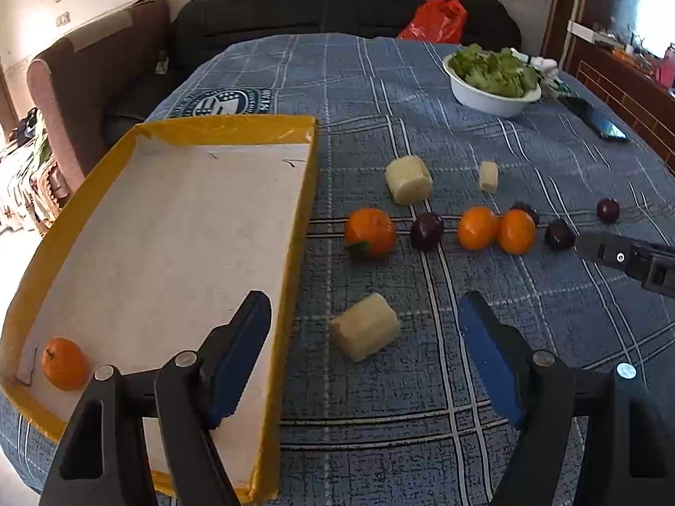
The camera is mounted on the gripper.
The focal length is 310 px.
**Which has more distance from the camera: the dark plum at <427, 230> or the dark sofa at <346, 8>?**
The dark sofa, I'd say.

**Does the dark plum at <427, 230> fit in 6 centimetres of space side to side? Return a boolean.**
True

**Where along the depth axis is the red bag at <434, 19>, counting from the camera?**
98.9 centimetres or so.

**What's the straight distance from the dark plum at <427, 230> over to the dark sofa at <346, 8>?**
About 144.7 centimetres apart.

